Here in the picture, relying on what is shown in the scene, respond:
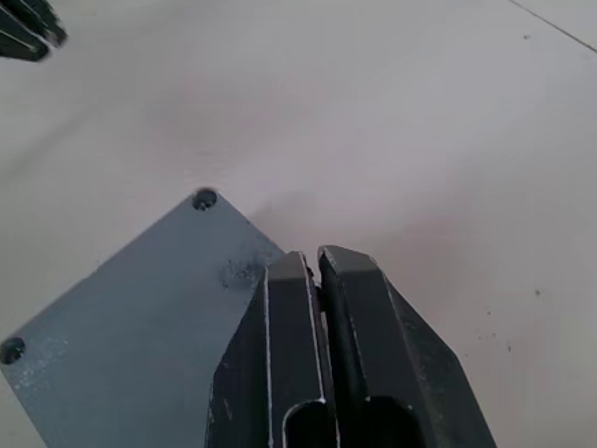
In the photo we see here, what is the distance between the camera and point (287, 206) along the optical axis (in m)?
0.205

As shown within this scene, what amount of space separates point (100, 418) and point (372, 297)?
0.072m

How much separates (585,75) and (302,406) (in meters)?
0.218

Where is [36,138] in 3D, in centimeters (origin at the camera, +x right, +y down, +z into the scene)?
(-12.3, -4.0, 24.4)

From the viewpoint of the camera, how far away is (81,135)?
241 millimetres

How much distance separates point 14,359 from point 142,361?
3.5 centimetres

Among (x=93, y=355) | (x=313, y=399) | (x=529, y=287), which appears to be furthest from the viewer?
(x=529, y=287)

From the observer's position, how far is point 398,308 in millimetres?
74

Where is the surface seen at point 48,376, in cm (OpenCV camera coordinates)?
(-5.8, 3.5, 11.8)

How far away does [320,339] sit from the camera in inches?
2.71

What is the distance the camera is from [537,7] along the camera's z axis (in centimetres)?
25.2

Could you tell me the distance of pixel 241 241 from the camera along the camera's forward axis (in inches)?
5.23

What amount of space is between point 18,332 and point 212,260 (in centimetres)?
5.1

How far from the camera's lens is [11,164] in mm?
237

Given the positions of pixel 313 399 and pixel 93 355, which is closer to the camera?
pixel 313 399

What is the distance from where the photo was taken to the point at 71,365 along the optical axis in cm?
11.8

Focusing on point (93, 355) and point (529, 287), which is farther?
point (529, 287)

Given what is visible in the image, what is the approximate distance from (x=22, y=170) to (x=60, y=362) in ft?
0.478

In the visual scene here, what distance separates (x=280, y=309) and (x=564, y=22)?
23.2cm

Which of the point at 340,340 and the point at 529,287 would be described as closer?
the point at 340,340

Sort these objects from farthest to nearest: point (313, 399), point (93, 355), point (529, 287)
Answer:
point (529, 287) → point (93, 355) → point (313, 399)

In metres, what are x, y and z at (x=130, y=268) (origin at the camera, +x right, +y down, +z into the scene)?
(-0.042, 0.011, 0.130)

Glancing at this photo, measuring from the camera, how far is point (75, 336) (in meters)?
0.122
